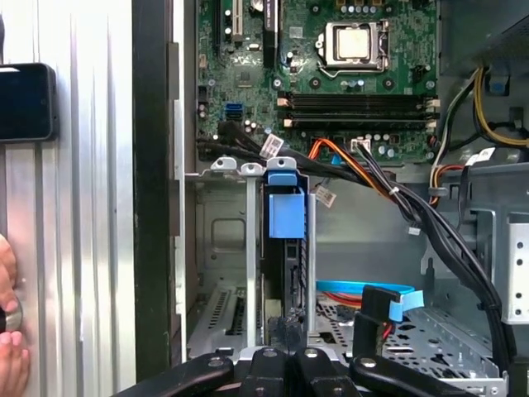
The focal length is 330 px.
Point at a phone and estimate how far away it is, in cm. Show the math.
Position in the image: (28, 88)
Edge pixels: (29, 64), (29, 141)
Span in pixels = 141 - 64 = 77 px
Real span ≈ 8.0 cm
Distance from the camera = focal length × real span / span in pixels = 330 × 8.0 / 77 = 34.3 cm
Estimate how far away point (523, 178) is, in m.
0.224
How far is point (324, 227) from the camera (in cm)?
35.7
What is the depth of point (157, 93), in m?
0.176
